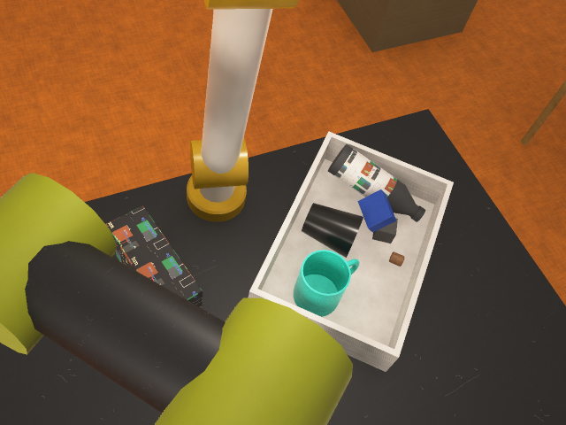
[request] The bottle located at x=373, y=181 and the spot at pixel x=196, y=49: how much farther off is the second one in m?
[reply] 1.189 metres
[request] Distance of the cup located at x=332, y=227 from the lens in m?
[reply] 1.068 metres
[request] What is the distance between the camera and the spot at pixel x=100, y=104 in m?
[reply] 2.120 metres
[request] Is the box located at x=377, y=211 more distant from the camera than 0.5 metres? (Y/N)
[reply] Y
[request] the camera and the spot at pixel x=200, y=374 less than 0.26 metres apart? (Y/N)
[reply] N
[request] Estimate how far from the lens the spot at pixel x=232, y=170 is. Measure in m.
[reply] 1.027 metres
